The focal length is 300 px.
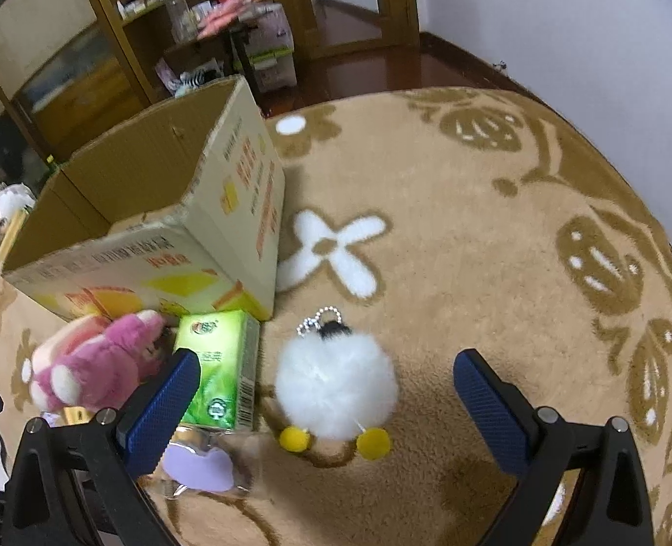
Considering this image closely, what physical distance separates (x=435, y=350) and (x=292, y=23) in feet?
6.07

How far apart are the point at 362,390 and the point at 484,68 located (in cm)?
163.3

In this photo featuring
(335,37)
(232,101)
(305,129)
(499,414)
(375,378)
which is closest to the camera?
(499,414)

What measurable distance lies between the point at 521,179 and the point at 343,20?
6.047 feet

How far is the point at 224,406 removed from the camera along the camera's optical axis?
0.14 metres

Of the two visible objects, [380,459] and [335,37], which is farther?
[335,37]

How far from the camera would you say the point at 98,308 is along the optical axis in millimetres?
183

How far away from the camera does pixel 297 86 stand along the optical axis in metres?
1.34

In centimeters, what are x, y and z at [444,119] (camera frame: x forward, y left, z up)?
(27.7, -11.6, 16.3)

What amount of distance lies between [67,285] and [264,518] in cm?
20.2

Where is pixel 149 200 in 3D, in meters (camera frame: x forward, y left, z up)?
(0.271, 0.198, 0.077)

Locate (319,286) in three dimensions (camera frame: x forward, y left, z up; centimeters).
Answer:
(20.4, 1.1, -0.9)

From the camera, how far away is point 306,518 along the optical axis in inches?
5.08

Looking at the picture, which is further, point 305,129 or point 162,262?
point 305,129

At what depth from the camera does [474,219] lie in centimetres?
20.4

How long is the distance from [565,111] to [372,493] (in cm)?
130.9

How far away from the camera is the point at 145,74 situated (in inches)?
33.24

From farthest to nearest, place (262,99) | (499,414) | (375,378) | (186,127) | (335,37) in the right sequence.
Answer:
(335,37) > (262,99) > (186,127) > (375,378) > (499,414)

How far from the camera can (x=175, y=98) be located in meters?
0.19

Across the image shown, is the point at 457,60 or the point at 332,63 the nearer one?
the point at 457,60

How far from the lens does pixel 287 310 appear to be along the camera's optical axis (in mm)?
200

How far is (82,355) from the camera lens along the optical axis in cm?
10.6

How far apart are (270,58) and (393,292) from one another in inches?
55.27
